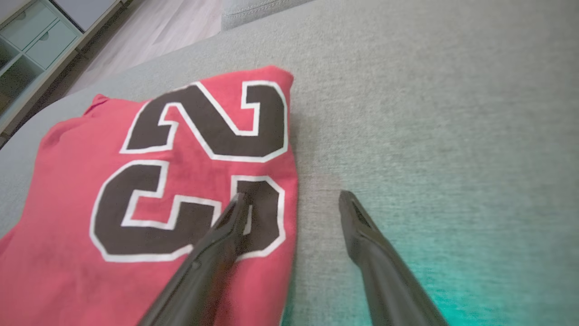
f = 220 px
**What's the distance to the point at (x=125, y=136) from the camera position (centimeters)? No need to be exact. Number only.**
11

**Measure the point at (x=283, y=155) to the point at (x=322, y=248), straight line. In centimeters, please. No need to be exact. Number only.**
4

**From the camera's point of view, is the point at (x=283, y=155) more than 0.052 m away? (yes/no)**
Yes

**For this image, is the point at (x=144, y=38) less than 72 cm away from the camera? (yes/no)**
No

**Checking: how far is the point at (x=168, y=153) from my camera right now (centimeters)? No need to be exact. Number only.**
10

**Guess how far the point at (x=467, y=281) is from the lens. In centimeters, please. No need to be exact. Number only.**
7

